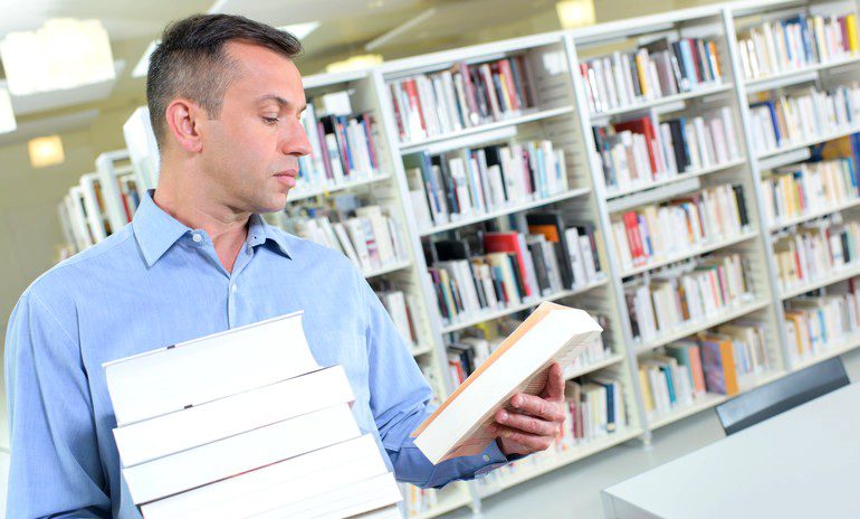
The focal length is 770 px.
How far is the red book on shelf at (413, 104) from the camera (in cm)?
368.4
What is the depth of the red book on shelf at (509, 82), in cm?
397.1
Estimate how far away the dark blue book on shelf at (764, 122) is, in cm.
458.0
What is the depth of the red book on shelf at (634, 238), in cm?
416.0
